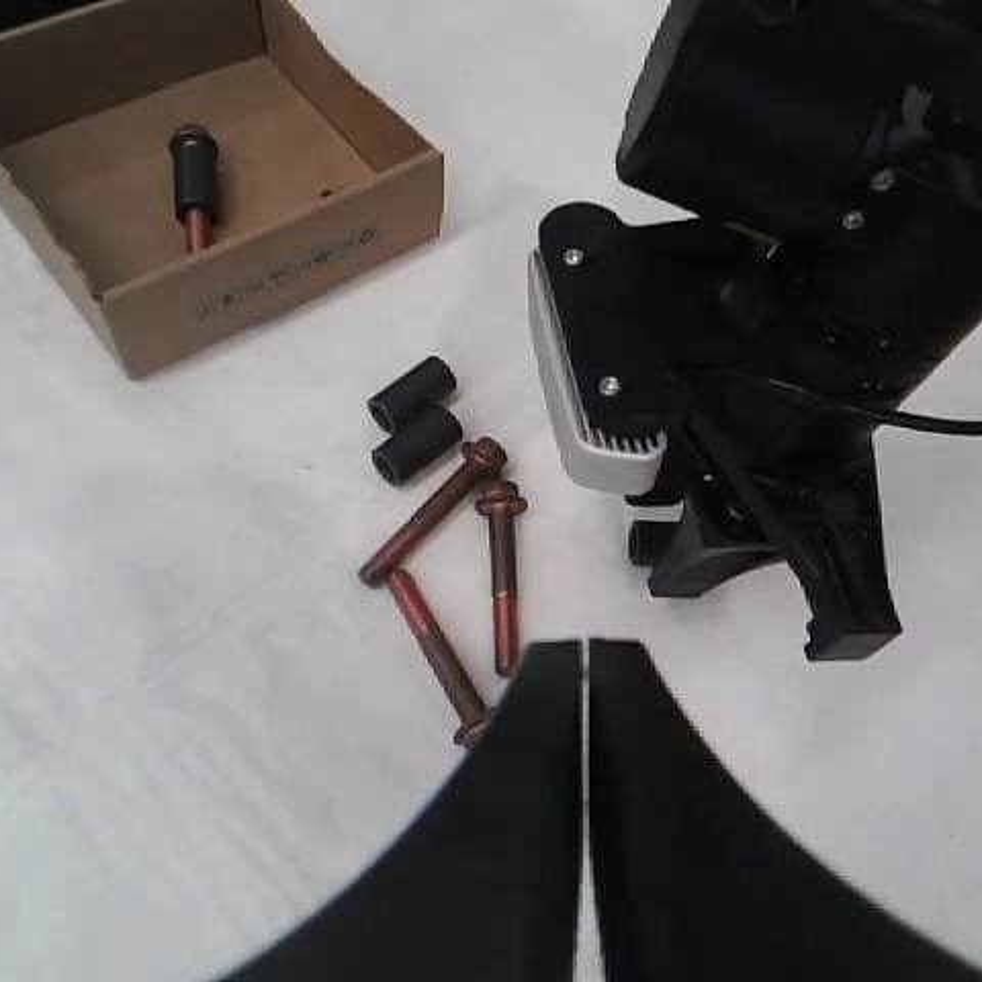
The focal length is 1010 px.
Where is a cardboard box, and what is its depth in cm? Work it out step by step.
Position in the image: (62, 107)
Edge pixels: (19, 226), (344, 71)
Span in pixels = sqrt((344 - 19)^2 + (226 - 71)^2) = 360 px
Physical span: about 15.2 cm
Distance from the camera = focal length * physical span / span in pixels = 1010 * 15.2 / 360 = 42.6 cm
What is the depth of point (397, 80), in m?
0.52
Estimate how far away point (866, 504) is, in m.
0.26
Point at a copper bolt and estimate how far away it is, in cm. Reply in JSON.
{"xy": [461, 694], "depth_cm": 34.8}
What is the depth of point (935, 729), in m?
0.38
